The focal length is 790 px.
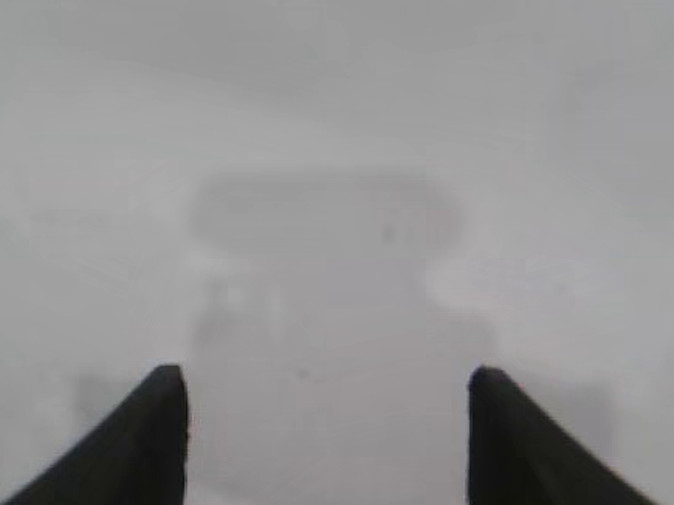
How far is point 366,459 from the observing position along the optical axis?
0.878 ft

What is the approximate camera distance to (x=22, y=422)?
270 millimetres

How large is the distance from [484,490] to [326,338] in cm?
16.3

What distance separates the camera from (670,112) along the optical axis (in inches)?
10.96

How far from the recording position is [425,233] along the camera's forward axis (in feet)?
0.91

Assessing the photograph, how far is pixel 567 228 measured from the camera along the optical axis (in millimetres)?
276

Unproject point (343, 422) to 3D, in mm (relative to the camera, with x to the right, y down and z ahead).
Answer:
(2, 57, 270)

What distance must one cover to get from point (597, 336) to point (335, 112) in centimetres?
11.9

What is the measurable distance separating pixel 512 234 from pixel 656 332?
0.06m

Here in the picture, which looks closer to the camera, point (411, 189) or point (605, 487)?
point (605, 487)

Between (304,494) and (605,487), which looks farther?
(304,494)

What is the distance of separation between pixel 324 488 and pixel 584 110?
15.7 cm

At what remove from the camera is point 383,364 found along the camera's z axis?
0.27m

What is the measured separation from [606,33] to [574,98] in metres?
0.03

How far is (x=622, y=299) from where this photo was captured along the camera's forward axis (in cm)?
27.4

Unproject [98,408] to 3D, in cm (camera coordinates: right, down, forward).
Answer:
(-8.0, 5.2, 26.9)

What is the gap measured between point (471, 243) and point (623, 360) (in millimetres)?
64

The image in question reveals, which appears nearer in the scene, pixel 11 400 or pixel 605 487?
pixel 605 487

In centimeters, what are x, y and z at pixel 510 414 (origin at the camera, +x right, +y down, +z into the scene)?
(2.3, 2.1, 10.5)

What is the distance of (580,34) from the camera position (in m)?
0.28

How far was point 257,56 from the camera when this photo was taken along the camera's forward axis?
0.28 metres
